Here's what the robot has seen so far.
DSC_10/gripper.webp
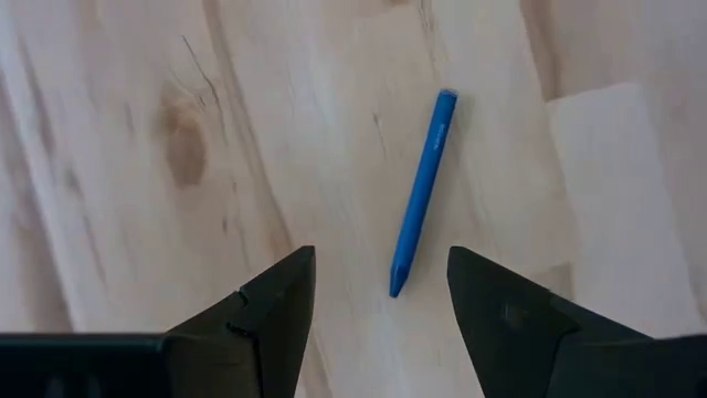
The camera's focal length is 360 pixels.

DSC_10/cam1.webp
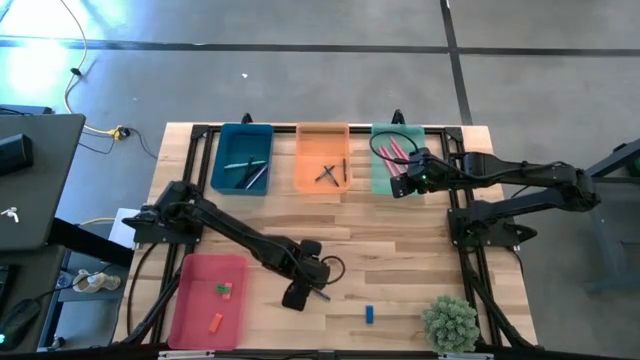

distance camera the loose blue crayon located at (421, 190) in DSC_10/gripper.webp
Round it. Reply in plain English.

The camera is 6 inches from the loose blue crayon located at (421, 190) in DSC_10/gripper.webp.

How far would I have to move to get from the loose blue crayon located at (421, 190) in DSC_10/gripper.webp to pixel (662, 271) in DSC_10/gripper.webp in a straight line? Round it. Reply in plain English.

I get 5 inches.

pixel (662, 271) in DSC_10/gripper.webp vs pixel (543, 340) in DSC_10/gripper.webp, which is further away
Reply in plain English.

My answer is pixel (662, 271) in DSC_10/gripper.webp.

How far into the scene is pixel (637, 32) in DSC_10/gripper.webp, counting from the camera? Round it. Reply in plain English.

I'd say 6 inches.

